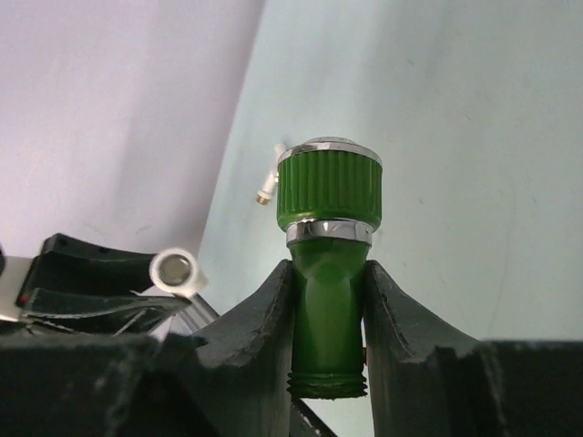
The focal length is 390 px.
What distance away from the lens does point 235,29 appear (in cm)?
88.0

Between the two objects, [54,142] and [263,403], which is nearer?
[263,403]

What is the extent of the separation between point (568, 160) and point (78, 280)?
1.513ft

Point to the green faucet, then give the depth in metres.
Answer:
[329,228], 0.123 metres

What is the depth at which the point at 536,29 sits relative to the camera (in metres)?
0.372

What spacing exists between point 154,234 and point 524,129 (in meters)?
0.763

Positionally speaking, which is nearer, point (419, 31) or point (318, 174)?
point (318, 174)

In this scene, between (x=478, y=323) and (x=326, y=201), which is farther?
(x=478, y=323)

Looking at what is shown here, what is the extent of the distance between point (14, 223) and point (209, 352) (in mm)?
843

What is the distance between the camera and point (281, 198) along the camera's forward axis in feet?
0.437

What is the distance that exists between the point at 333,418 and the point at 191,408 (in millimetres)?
526

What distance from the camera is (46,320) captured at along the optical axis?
1.121 feet

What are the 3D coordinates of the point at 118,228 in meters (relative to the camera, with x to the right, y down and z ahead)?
(-0.357, 0.020, 0.858)

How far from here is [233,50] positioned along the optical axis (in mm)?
890

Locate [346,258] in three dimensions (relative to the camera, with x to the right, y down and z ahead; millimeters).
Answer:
(18, 12, 122)

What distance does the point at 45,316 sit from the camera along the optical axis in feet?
1.115

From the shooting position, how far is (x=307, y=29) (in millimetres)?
705

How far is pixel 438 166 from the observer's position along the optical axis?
441 millimetres
